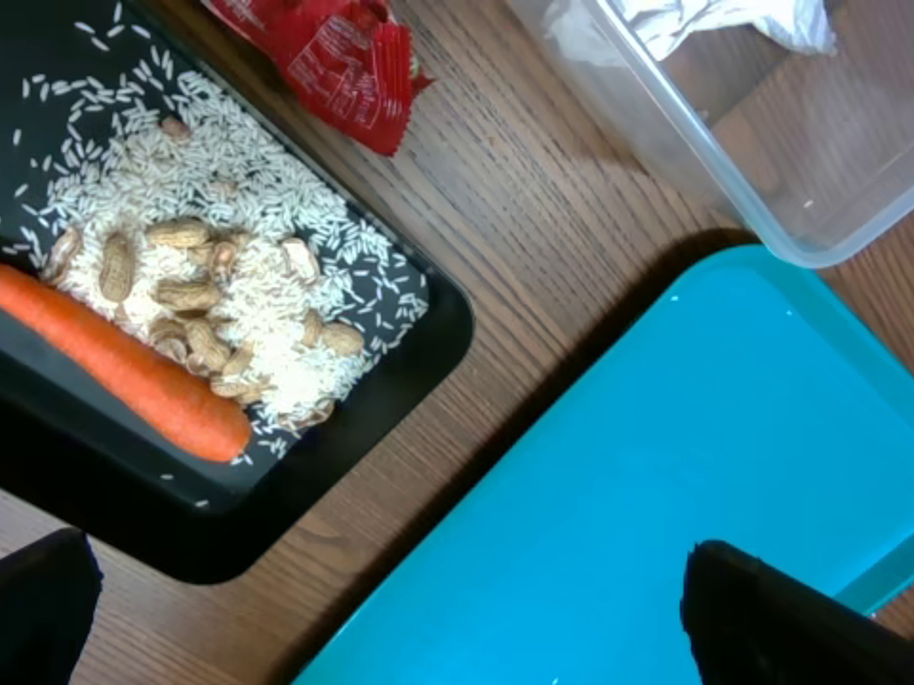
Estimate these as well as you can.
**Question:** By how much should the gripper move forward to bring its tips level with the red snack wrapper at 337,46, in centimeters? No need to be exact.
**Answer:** ~16 cm

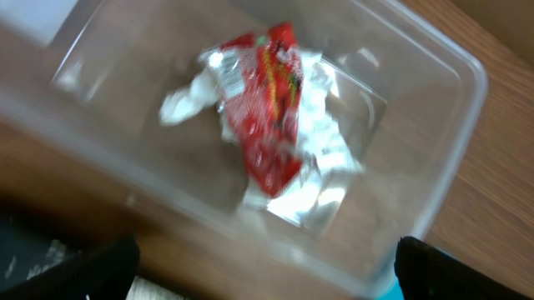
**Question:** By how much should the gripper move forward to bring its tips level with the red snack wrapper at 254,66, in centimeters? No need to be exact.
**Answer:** ~14 cm

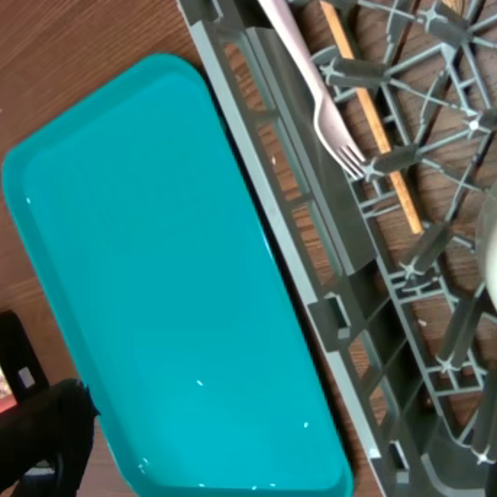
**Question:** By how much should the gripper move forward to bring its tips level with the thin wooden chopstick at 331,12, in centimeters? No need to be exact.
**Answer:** ~24 cm

